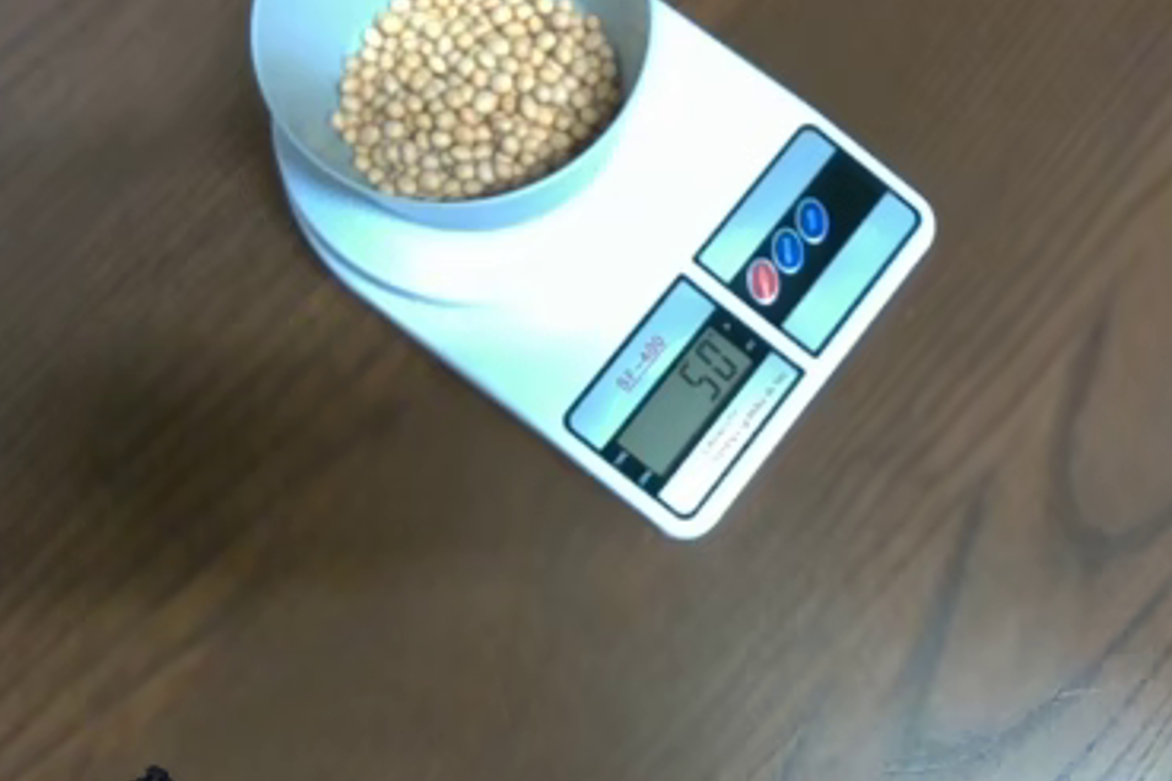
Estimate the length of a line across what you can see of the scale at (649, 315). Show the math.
Physical span ≈ 15.3 cm
Opposite edges: (459, 374), (715, 42)
Span in the image = √((715 - 459)² + (374 - 42)²) = 419 px
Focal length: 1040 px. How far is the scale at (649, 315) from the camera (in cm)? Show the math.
Distance from the camera = focal length × physical span / span in the image = 1040 × 15.3 / 419 = 38.0 cm
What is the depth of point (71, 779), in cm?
34.5
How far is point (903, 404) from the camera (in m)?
0.378
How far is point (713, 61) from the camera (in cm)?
37.5
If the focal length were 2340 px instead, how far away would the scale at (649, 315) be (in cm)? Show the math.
Distance from the camera = focal length × physical span / span in the image = 2340 × 15.3 / 419 = 85.4 cm
